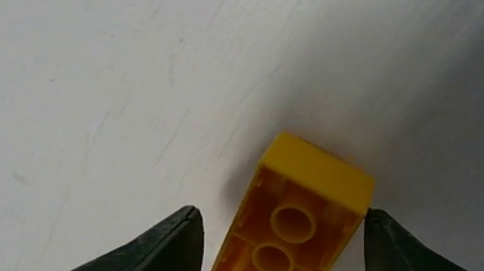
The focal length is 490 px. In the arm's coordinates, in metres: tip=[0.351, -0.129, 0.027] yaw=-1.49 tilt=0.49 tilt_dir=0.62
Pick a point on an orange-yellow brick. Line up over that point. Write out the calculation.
Orange-yellow brick: pixel (284, 242)
Spot straight below the gripper: (281, 219)
Offset right in the picture ≈ 0.003 m
Offset up in the picture ≈ -0.002 m
Picture right, in the arm's axes = (cos(yaw), sin(yaw)) = (cos(-1.49), sin(-1.49)) = (0.081, -0.997)
Picture up, in the arm's axes = (-sin(yaw), cos(yaw)) = (0.997, 0.081)
Move = offset right × picture right + offset up × picture up = 0.003 × (0.081, -0.997) + (-0.002) × (0.997, 0.081) = (-0.002, -0.003) m
New position = tip + move = (0.351, -0.129) + (-0.002, -0.003) = (0.349, -0.132) m
Distance to move = √((-0.002)² + (-0.003)²) = 0.004 m
Lined up to begin with (within 0.02 m)? 0.004 < 0.02, so yes
